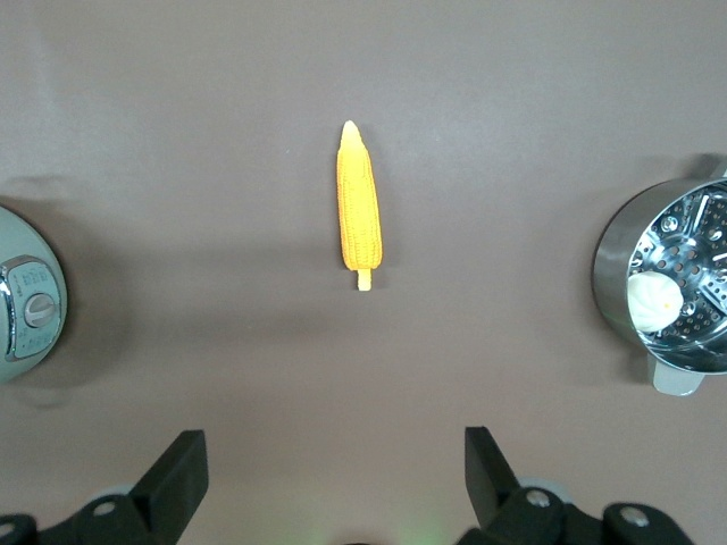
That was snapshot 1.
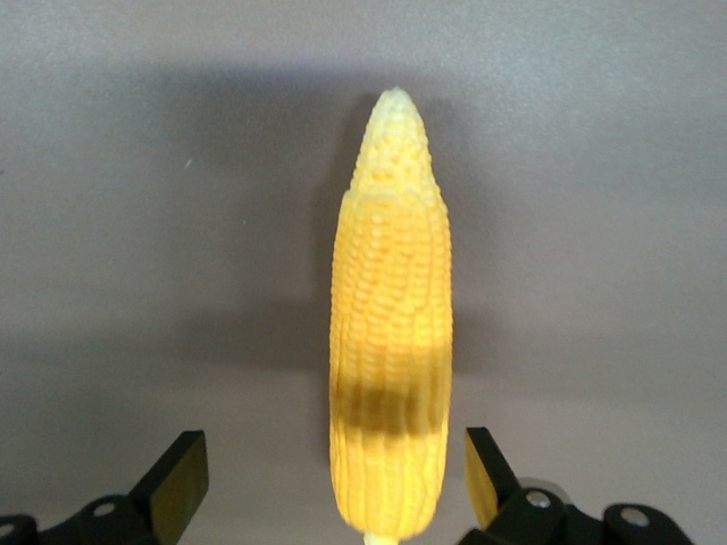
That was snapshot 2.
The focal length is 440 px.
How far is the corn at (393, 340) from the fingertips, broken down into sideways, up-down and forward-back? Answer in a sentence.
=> The corn at (393, 340) is 0.8 inches to the right, 1.5 inches up and 0.4 inches back.
